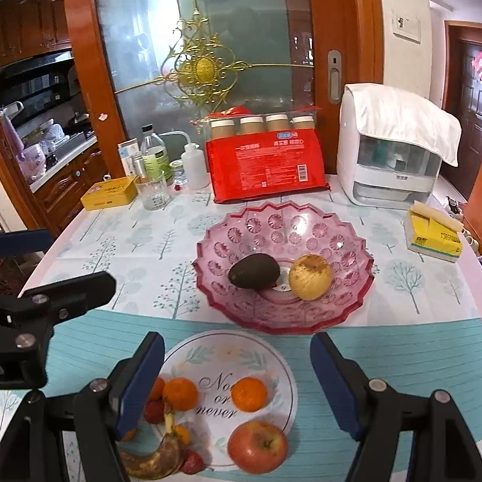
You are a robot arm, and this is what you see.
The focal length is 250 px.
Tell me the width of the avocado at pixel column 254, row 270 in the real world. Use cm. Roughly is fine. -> 8 centimetres
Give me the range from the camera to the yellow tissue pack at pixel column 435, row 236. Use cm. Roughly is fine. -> 38 centimetres
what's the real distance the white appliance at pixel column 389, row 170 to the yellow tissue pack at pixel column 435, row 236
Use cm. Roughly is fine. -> 18 centimetres
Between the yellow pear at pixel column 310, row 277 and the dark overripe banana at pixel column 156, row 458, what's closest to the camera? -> the dark overripe banana
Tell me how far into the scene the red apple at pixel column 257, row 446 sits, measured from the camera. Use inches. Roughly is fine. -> 8 inches
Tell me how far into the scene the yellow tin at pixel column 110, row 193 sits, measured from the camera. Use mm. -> 636 millimetres
